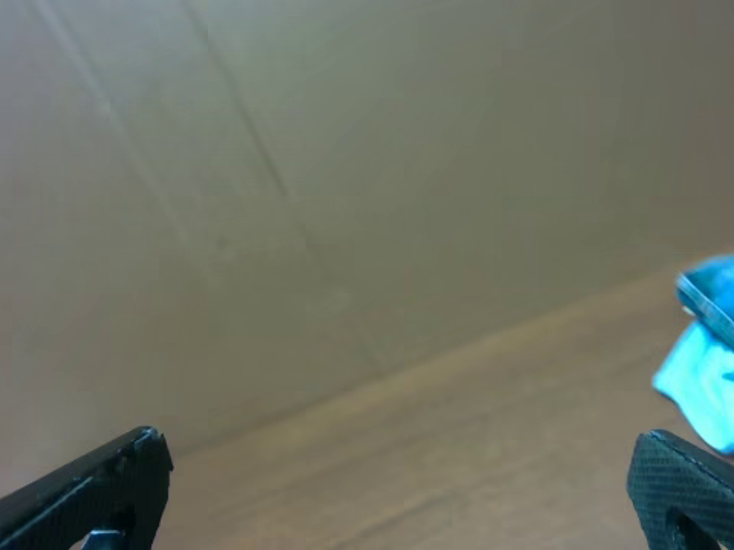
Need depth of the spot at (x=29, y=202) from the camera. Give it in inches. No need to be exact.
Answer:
25 inches
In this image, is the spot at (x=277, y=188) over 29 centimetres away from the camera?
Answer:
yep
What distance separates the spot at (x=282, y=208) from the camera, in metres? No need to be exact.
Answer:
0.61 metres
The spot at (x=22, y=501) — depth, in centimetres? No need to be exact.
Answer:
7 centimetres
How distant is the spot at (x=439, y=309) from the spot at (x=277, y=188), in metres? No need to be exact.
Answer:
0.25 metres
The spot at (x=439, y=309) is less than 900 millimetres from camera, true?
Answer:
yep
